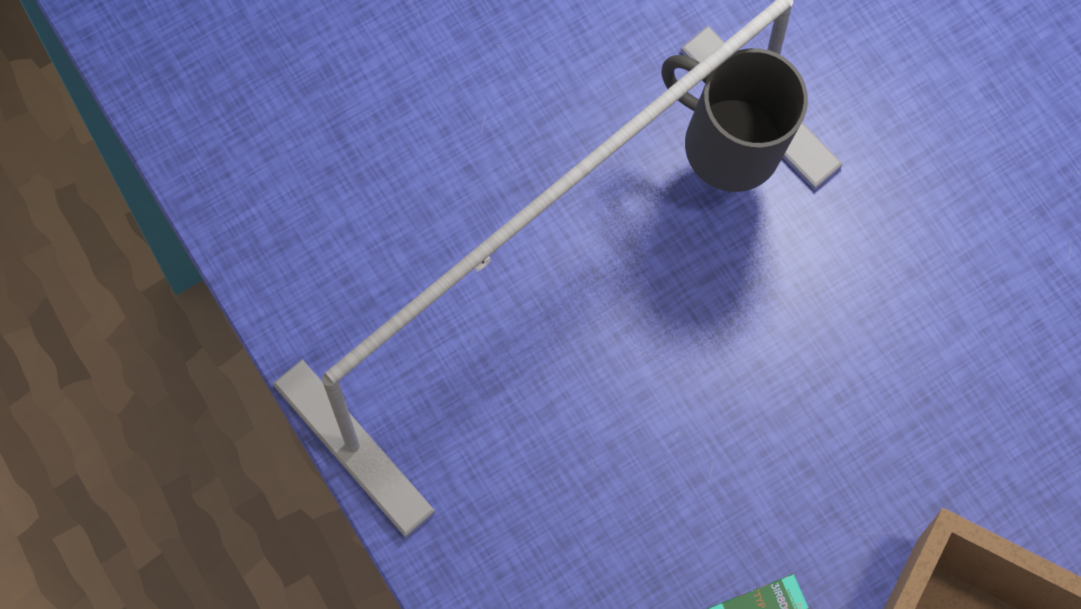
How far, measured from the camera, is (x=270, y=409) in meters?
2.69

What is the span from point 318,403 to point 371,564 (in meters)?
0.88

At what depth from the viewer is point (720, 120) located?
5.794ft

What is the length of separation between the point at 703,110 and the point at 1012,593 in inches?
16.84

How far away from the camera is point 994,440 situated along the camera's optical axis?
5.849ft

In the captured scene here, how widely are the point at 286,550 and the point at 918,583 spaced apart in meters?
1.16

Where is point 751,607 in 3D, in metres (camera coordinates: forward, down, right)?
(1.645, 0.217, 0.151)

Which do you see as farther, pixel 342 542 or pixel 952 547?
pixel 342 542

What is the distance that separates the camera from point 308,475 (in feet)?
8.74

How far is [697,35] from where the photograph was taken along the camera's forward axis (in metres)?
1.87

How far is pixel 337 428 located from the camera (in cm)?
177.5

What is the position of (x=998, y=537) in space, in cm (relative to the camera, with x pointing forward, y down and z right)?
(163.9, 16.6, 32.7)

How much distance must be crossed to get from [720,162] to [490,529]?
1.090 feet

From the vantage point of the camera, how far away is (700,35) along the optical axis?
73.64 inches

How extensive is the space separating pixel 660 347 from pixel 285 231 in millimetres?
314

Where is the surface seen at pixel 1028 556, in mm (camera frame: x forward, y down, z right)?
(1635, 180, 347)

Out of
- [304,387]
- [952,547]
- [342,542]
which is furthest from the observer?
[342,542]

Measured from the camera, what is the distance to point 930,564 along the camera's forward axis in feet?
5.36

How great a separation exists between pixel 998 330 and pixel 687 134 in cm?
29.7

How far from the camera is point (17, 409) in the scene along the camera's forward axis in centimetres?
269.0

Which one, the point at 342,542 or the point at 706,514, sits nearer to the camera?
the point at 706,514

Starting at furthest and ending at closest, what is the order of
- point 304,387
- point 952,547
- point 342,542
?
point 342,542 > point 304,387 > point 952,547

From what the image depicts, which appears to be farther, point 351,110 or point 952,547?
point 351,110
